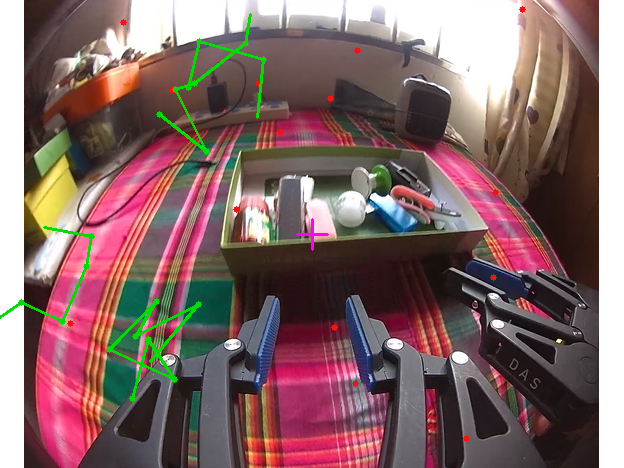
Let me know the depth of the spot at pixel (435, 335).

Approx. 0.138 m

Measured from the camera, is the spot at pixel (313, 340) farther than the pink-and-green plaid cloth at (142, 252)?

Nope

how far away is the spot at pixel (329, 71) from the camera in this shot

Approx. 0.417 m

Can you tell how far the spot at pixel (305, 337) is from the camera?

Approx. 0.137 m

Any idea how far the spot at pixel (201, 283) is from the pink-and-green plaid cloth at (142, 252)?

Approx. 0.084 m

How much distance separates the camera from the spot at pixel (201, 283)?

Approx. 0.157 m

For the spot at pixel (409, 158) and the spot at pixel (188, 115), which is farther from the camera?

The spot at pixel (188, 115)

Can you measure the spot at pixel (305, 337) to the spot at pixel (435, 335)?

Approx. 0.098 m

